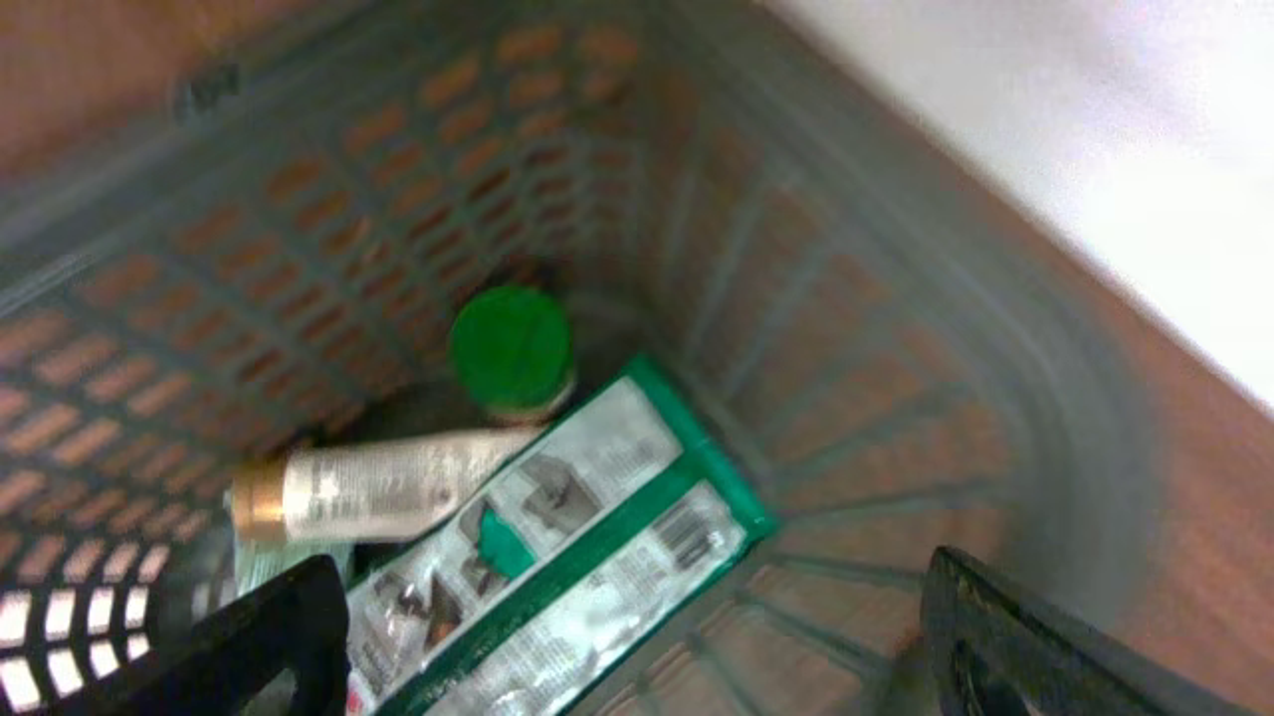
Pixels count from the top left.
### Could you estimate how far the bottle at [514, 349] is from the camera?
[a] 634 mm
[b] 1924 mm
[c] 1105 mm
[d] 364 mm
d

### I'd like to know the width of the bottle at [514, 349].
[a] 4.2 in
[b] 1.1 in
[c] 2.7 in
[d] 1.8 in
c

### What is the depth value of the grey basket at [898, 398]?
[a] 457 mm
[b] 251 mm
b

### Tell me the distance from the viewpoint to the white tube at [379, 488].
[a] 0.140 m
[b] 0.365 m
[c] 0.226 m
b

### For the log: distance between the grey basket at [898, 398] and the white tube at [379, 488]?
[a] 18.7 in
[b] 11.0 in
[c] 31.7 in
b

